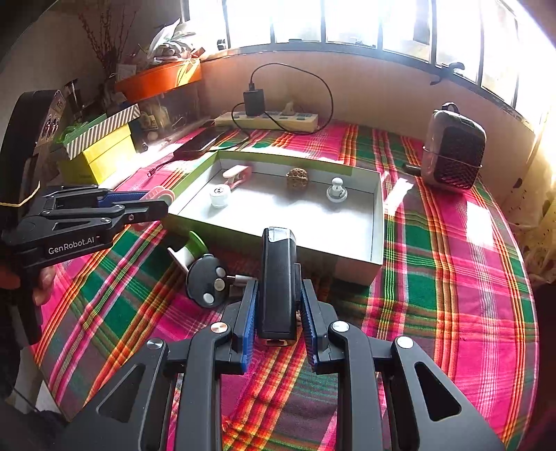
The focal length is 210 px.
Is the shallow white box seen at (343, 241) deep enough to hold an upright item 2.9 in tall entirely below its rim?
No
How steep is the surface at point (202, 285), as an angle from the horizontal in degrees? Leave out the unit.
48
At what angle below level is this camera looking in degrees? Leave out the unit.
45
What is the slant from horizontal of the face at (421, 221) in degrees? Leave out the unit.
0
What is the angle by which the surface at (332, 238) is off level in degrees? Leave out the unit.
0
